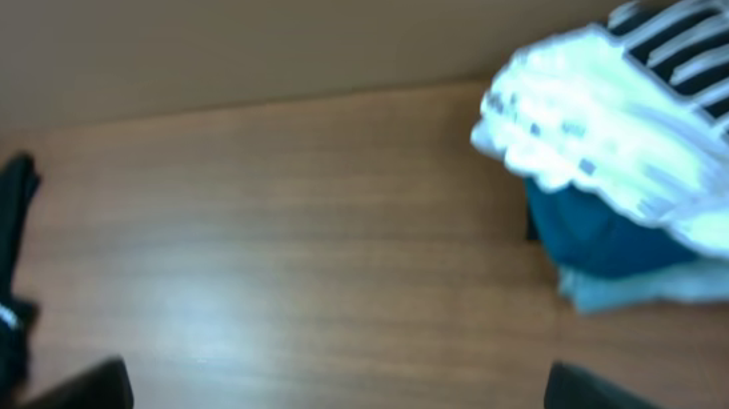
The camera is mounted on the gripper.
Q1. Depth of the white fabric near (584, 125) from the viewer?
A1. 38.8 cm

Q2. How far should the hand move laterally to line up with the white fabric near (584, 125)?
A2. right by 21.1 cm

